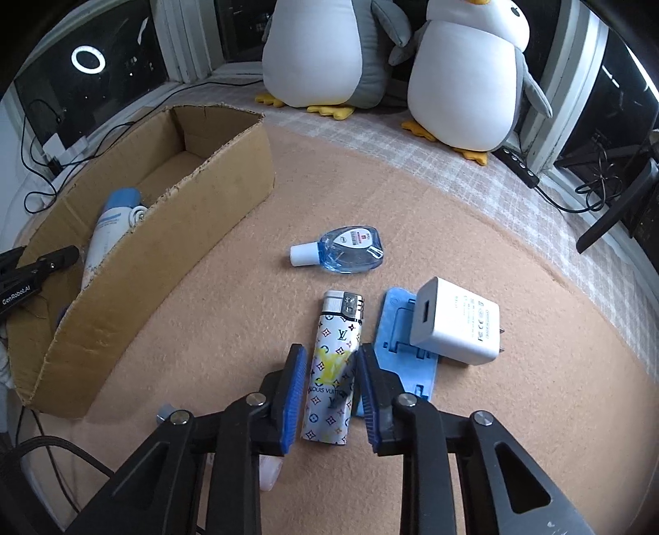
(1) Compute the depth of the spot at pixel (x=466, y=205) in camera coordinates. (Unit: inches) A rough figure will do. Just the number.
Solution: 7
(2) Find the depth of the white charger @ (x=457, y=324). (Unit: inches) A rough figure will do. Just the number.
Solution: 4
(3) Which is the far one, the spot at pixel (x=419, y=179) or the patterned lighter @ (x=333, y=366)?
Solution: spot at pixel (x=419, y=179)
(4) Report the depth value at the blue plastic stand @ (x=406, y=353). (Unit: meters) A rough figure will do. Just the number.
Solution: 0.13
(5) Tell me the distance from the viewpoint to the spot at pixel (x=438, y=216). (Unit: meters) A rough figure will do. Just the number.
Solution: 0.18
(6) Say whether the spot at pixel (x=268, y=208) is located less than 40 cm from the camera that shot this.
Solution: yes
